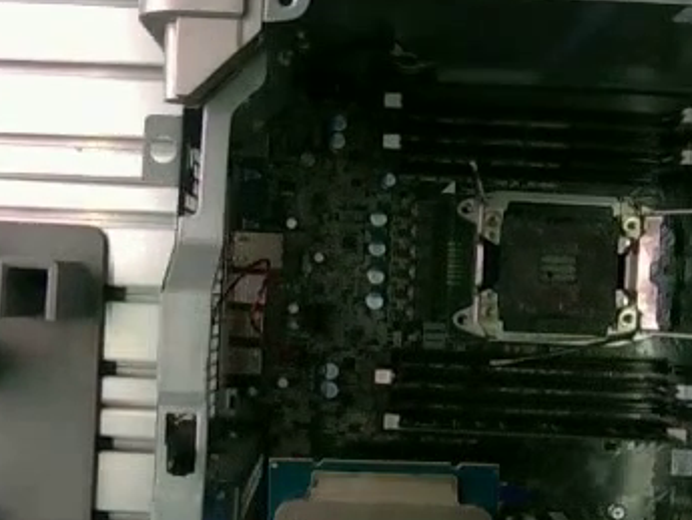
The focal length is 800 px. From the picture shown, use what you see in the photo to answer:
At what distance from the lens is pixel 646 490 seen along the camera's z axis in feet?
1.317

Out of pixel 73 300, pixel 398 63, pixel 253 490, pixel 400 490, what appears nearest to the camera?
pixel 400 490

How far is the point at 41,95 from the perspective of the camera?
16.83 inches

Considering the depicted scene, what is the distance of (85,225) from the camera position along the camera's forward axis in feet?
1.380

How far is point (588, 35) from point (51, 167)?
28.1cm

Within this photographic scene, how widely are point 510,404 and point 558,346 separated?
0.038 metres

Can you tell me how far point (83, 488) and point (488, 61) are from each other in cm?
29.7

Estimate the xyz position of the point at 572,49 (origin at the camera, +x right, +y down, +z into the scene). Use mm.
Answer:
(94, -87, 332)

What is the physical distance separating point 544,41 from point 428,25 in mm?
52

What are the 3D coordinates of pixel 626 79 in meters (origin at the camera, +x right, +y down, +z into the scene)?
(0.135, -0.087, 0.384)

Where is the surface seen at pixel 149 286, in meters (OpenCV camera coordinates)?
(-0.105, 0.014, 0.424)

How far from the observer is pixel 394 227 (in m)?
0.403

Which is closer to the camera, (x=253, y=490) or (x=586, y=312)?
(x=253, y=490)

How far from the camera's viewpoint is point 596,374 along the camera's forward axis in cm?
40.1

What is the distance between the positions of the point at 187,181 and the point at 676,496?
296 millimetres

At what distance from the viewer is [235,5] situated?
25.6 centimetres

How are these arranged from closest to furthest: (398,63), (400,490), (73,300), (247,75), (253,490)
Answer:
1. (400,490)
2. (247,75)
3. (253,490)
4. (398,63)
5. (73,300)

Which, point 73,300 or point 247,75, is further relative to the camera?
point 73,300

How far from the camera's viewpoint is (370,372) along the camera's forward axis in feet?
1.311

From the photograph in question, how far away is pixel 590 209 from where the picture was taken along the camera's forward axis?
0.402m

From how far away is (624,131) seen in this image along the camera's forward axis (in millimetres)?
403

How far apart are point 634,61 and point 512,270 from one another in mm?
115
